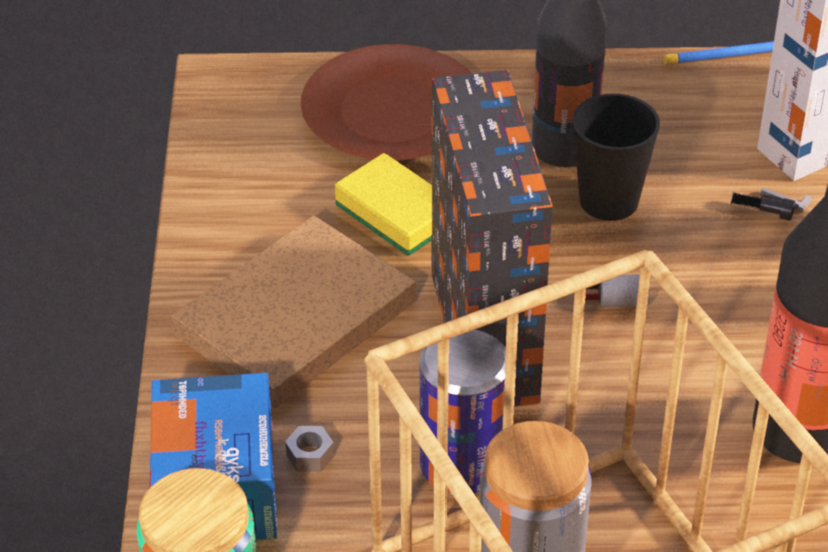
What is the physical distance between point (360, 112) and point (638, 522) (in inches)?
20.65

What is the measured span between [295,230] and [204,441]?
28.3 centimetres

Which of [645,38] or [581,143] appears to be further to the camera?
[645,38]

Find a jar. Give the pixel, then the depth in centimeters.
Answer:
[536, 488], 130.3 centimeters

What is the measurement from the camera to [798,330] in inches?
55.77

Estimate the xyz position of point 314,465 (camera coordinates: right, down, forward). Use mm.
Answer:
(-76, 145, 1497)

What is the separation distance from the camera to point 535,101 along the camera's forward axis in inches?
68.17

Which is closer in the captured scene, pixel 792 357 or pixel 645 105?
pixel 792 357

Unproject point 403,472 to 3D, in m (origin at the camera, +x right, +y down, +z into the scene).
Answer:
(-0.007, 0.131, 1.303)

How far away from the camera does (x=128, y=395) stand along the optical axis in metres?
2.782

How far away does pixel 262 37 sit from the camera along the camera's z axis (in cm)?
337.6

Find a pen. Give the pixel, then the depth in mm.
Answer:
[718,53], 1860 mm

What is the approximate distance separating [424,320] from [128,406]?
1229mm

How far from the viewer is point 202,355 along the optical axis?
1591 mm

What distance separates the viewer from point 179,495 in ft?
4.456

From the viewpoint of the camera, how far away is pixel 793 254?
54.76 inches

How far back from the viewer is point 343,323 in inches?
62.35

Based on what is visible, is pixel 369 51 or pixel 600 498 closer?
pixel 600 498

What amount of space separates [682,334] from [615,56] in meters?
0.579
